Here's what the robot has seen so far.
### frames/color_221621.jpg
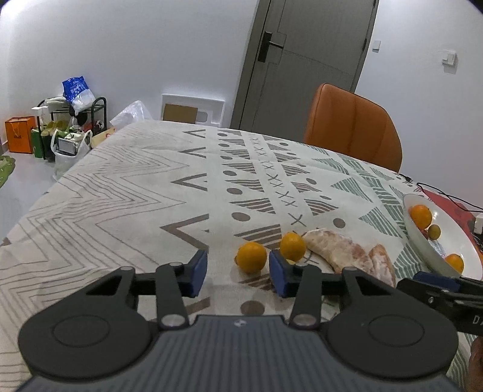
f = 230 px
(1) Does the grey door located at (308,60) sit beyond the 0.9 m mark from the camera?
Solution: Yes.
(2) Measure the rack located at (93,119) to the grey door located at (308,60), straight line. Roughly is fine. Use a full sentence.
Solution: The Euclidean distance from the rack located at (93,119) to the grey door located at (308,60) measures 1.6 m.
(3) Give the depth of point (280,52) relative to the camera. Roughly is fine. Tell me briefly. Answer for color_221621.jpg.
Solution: The camera depth at point (280,52) is 1.3 m.
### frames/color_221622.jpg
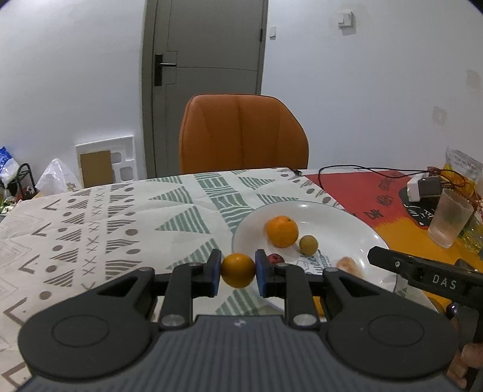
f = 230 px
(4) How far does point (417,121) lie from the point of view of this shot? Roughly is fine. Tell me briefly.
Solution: Point (417,121) is at a depth of 0.6 m.
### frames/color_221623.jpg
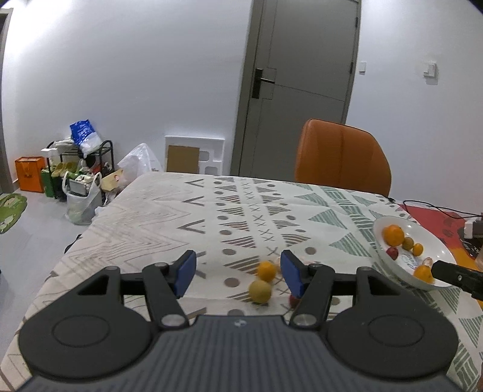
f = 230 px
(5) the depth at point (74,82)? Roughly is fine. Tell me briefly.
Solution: From the lens, point (74,82) is about 1.3 m away.
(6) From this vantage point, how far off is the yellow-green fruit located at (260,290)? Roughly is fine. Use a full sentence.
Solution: Along the camera's viewing axis, the yellow-green fruit located at (260,290) is 0.2 m out.
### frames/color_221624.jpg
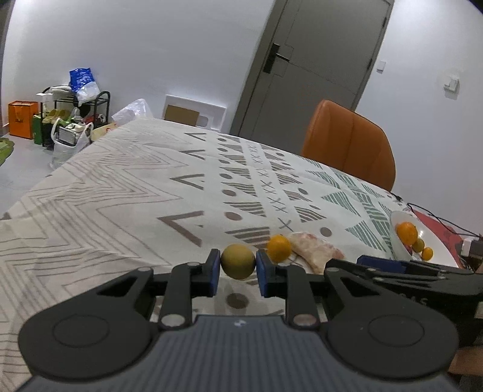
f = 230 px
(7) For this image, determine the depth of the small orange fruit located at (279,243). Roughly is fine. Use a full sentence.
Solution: Along the camera's viewing axis, the small orange fruit located at (279,243) is 0.2 m out.
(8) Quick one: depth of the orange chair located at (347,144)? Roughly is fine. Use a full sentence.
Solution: From the lens, the orange chair located at (347,144) is about 0.8 m away.
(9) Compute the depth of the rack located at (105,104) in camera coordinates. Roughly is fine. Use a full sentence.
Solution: The range from the camera to the rack located at (105,104) is 1.4 m.
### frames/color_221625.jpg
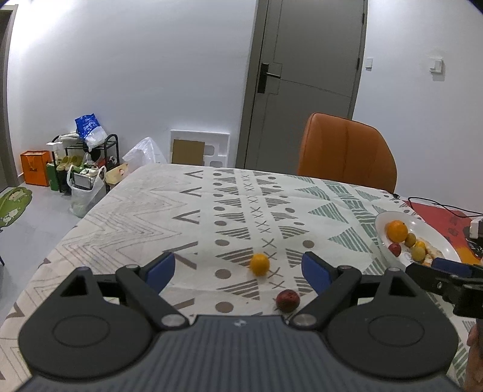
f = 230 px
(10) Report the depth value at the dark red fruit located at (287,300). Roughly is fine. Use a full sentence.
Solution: From the viewpoint of this photo, the dark red fruit located at (287,300) is 0.2 m away.
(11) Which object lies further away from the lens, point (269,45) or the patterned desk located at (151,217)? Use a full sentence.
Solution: Of point (269,45) and the patterned desk located at (151,217), the more distant from the viewpoint is point (269,45).
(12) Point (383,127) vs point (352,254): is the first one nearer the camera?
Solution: No.
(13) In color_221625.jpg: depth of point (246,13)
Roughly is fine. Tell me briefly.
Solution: The camera is separated from point (246,13) by 1.2 m.
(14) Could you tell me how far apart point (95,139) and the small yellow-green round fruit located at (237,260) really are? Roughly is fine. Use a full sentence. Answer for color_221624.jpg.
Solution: Measured point to point, point (95,139) and the small yellow-green round fruit located at (237,260) are 1.6 m apart.
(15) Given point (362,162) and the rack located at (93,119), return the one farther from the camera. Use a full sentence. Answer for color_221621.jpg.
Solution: Comparing the rack located at (93,119) and point (362,162), the more distant object is the rack located at (93,119).
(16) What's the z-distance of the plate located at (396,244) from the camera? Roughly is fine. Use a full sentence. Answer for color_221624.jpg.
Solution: The distance from the camera to the plate located at (396,244) is 0.3 m.
